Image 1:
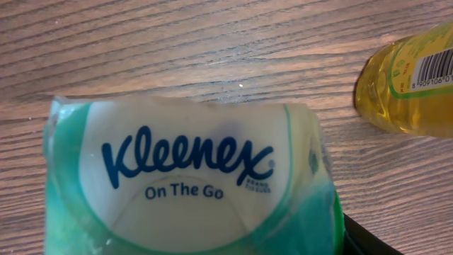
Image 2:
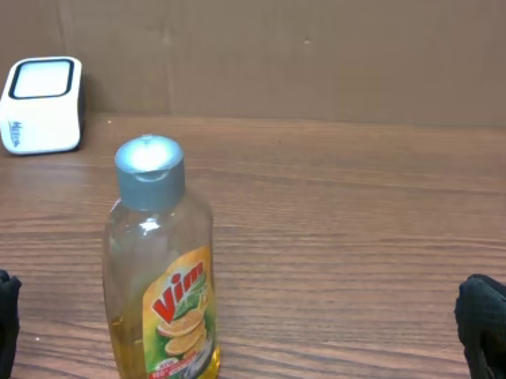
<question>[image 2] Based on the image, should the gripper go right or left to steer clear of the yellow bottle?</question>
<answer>Right.</answer>
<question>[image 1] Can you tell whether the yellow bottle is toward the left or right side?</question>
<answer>Right.</answer>
